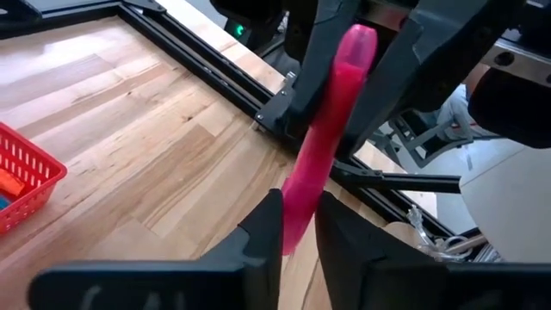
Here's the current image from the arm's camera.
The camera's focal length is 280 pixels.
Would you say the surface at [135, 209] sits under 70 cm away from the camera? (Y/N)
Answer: Y.
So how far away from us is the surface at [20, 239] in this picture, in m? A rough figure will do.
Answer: 0.25 m.
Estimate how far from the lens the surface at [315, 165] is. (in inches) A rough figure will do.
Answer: 4 in.
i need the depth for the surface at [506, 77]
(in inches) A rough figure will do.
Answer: 5 in.
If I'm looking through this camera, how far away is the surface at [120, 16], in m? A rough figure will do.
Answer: 0.48 m.
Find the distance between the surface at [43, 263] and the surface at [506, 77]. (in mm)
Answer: 359 mm.
